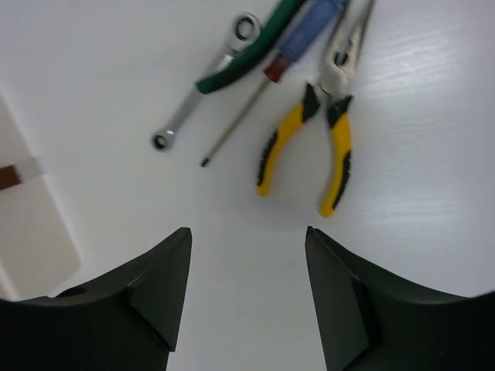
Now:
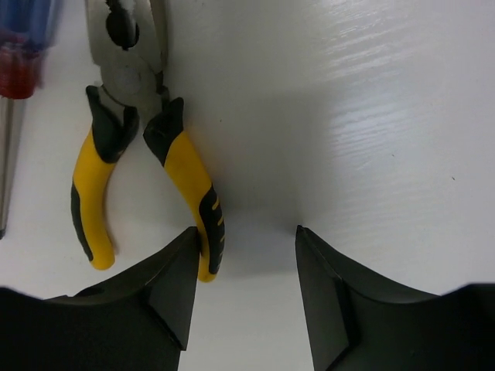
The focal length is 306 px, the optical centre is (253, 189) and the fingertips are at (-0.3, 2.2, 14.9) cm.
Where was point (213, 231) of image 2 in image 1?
[346, 175]
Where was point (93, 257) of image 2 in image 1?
[261, 183]
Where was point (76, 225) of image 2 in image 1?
[265, 157]
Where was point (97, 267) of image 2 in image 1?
[259, 193]
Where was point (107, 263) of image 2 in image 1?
[265, 192]
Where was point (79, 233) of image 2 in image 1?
[263, 163]
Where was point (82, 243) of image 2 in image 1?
[260, 169]
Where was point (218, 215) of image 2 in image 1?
[349, 166]
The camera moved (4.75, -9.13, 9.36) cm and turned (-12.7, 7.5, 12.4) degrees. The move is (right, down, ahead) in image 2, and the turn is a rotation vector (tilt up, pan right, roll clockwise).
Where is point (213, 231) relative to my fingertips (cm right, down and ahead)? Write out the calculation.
In image 1: (346, 175)
Lens distortion: small
With the camera's turn undone = (346, 175) rotated by (12.7, -7.5, -12.4) degrees = (294, 91)
Shift in y = 91 - 231 = -140 px
Pixels from centre = 91 - 189 = -98 px
Depth = (focal length · move down - pixels from centre · move ahead) / shift = (306 · (-9.13) - (-98) · 9.36) / (-140) = (-2793.78 - (-917.28)) / (-140) = -1876.5 / (-140) = 13.4 cm
Right of the camera = (x - centre x) · depth / focal length = (213 - 253) · 13.4 / 306 = -1.8 cm
Down from the camera = (y - centre y) · depth / focal length = (231 - 189) · 13.4 / 306 = 1.8 cm
From the fingertips = (right, down, depth) - fingertips = (-1.8, 1.8, 13.4) - (-0.3, 2.2, 14.9) = (-1.5, -0.4, -1.5) cm
Between the fingers? maybe
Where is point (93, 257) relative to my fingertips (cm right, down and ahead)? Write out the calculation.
In image 1: (261, 183)
Lens distortion: small
With the camera's turn undone = (261, 183) rotated by (12.7, -7.5, -12.4) degrees = (212, 117)
Shift in y = 117 - 257 = -140 px
Pixels from centre = 117 - 189 = -72 px
Depth = (focal length · move down - pixels from centre · move ahead) / shift = (306 · (-9.13) - (-72) · 9.36) / (-140) = (-2793.78 - (-673.92)) / (-140) = -2119.86 / (-140) = 15.1 cm
Right of the camera = (x - centre x) · depth / focal length = (93 - 253) · 15.1 / 306 = -7.9 cm
Down from the camera = (y - centre y) · depth / focal length = (257 - 189) · 15.1 / 306 = 3.4 cm
From the fingertips = (right, down, depth) - fingertips = (-7.9, 3.4, 15.1) - (-0.3, 2.2, 14.9) = (-7.6, 1.2, 0.2) cm
Between the fingers? no
